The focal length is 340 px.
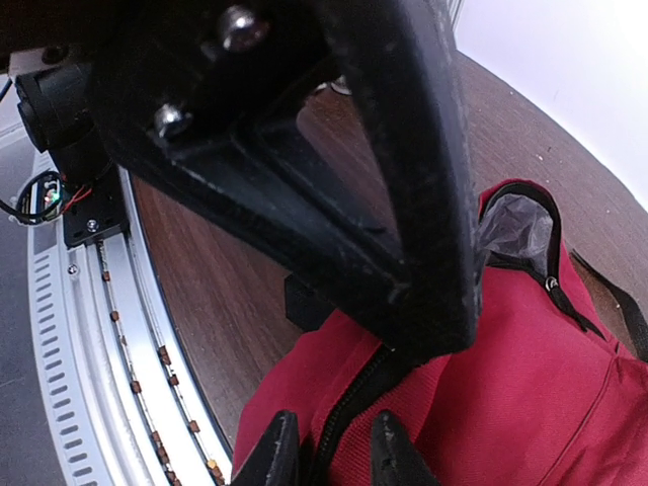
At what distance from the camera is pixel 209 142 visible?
6.0cm

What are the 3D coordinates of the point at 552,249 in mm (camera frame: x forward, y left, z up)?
(232, -177, -7)

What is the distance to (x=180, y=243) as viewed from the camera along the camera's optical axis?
287mm

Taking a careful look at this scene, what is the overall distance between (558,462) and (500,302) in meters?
0.11

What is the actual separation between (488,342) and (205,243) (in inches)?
9.34

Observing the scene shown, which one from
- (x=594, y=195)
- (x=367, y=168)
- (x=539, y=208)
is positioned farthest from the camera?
(x=594, y=195)

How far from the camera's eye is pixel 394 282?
5.8cm

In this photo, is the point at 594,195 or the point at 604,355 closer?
the point at 604,355

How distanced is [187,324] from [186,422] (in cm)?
7.6

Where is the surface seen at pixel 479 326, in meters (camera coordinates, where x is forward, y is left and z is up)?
(0.183, -0.088, -0.050)

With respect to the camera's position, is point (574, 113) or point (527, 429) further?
point (574, 113)

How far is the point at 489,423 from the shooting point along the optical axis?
5.62 inches

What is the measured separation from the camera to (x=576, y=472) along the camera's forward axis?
127mm

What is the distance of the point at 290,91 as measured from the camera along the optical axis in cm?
6.5

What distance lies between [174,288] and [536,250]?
0.29 m

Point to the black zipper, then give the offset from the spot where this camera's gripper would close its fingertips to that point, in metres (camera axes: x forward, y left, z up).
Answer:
(354, 405), offset (-0.004, -0.006, 0.009)

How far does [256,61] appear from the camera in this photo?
46 millimetres

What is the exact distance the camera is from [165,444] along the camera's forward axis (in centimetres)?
19.0
